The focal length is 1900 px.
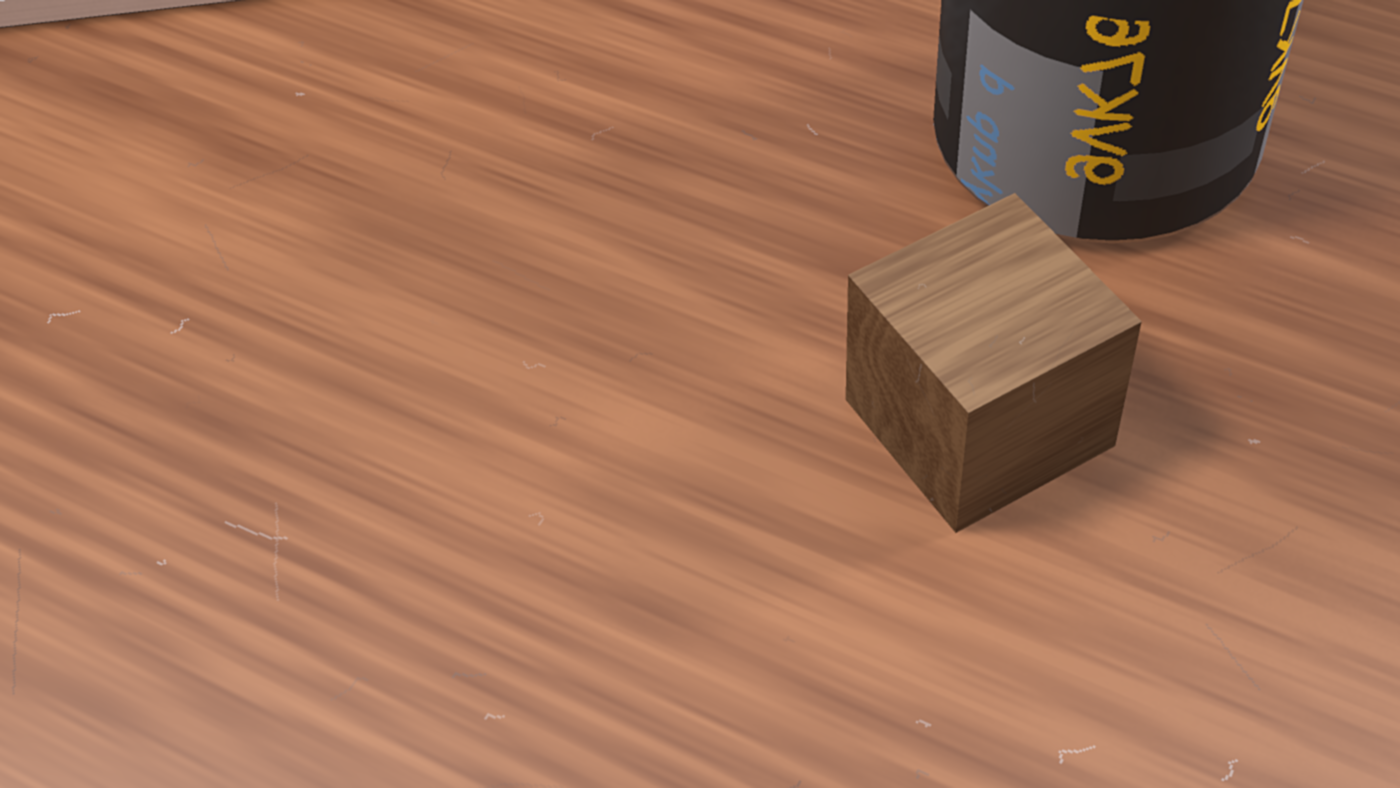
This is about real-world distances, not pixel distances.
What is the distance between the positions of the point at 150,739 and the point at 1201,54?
0.238 metres

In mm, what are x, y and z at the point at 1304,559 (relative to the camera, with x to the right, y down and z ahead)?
(115, 32, 362)

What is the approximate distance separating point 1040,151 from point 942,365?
0.071 meters

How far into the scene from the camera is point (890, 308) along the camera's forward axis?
1.162ft

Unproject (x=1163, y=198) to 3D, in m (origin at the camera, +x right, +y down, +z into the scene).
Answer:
(0.097, -0.041, 0.398)

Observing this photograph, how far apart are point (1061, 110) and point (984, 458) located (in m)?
0.077

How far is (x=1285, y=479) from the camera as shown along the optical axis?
0.373 meters

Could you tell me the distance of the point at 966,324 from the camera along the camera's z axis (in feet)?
1.152

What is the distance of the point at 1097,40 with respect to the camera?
1.196ft

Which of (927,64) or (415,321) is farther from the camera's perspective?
(927,64)

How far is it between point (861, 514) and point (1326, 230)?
127 millimetres

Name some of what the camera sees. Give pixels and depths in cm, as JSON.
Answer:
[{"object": "block", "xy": [987, 359], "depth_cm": 34.6}]

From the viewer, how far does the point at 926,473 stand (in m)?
0.369

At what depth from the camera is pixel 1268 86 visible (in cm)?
38.9

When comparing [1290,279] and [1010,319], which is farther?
[1290,279]

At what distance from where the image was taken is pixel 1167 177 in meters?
0.393

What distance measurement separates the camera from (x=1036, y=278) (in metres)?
0.357
